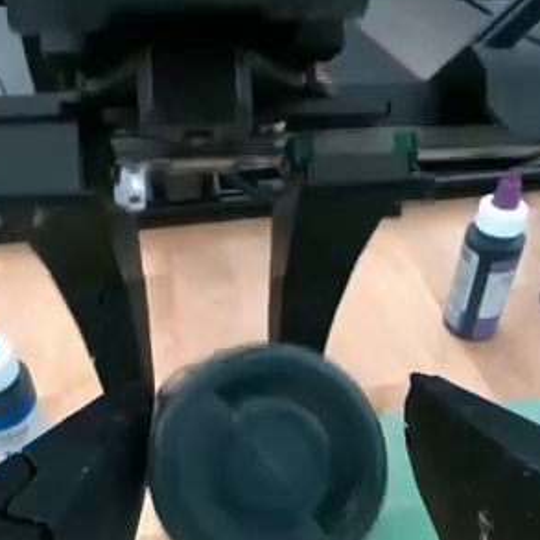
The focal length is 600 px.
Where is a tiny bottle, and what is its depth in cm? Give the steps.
Location: (494, 236)
Endpoints: (463, 247), (516, 263)
Size in pixels = √((516 - 463)² + (263 - 247)²) = 55 px
Physical size ≈ 3.4 cm
Depth = focal length × physical size / size in pixels = 600 × 3.4 / 55 = 37.1 cm
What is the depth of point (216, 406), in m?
0.095
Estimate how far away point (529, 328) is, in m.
0.425
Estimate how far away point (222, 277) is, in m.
0.483
